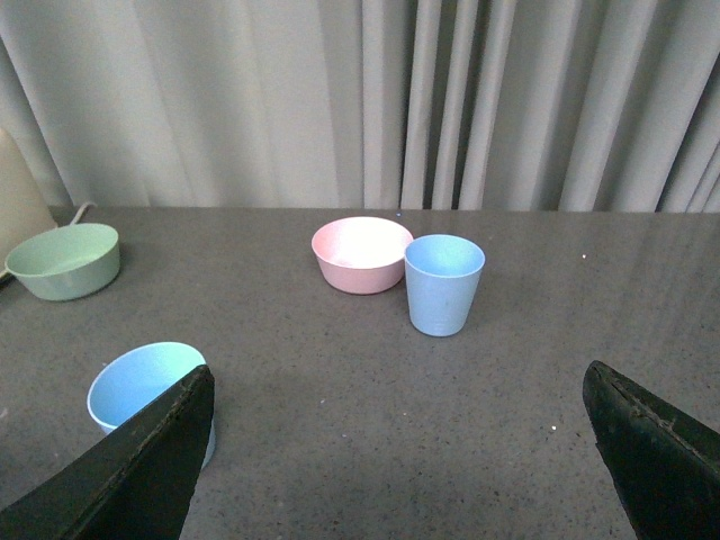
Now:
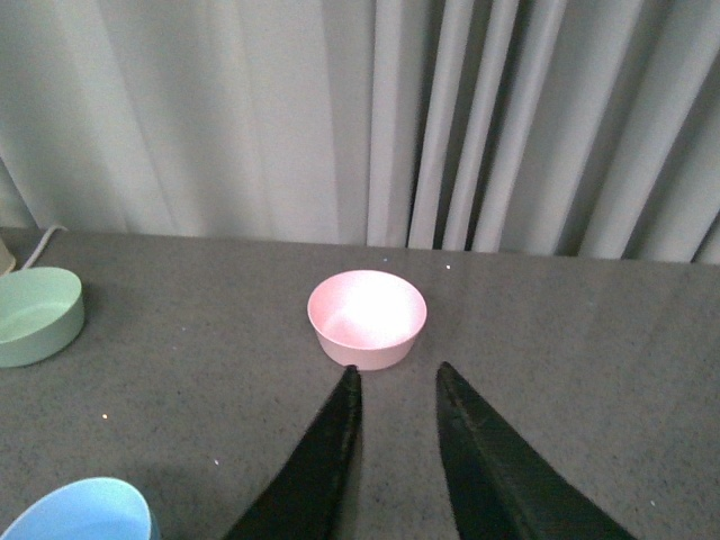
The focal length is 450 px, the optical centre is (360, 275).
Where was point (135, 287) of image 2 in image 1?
[161, 244]
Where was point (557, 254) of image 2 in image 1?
[535, 209]
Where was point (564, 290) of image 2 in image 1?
[539, 236]
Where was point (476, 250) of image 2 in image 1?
[462, 208]
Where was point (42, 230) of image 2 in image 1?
[76, 206]
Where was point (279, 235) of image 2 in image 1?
[286, 203]
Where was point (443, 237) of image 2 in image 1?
[432, 199]
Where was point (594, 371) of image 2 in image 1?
[562, 291]
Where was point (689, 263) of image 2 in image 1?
[652, 212]
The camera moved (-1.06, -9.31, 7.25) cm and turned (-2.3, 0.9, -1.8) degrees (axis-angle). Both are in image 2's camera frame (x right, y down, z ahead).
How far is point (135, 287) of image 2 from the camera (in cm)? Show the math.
Match in image 1: (161, 244)
Lens distortion: small
Without the rotation = (161, 244) rotated by (2.3, -0.9, 1.8) degrees = (153, 219)
Shift in y = 219 - 287 = -68 px
Pixels from centre = 219 - 275 = -56 px
Depth = (focal length * move down - pixels from centre * move ahead) / shift = (450 * (-9.31) - (-56) * 7.25) / (-68) = (-4189.5 - (-406)) / (-68) = -3783.5 / (-68) = 55.6 cm
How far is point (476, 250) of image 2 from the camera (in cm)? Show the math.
Match in image 1: (462, 208)
Lens distortion: small
Without the rotation = (462, 208) rotated by (2.3, -0.9, 1.8) degrees = (458, 193)
Shift in y = 193 - 250 = -57 px
Pixels from centre = 193 - 275 = -82 px
Depth = (focal length * move down - pixels from centre * move ahead) / shift = (450 * (-9.31) - (-82) * 7.25) / (-57) = (-4189.5 - (-594.5)) / (-57) = -3595 / (-57) = 63.1 cm
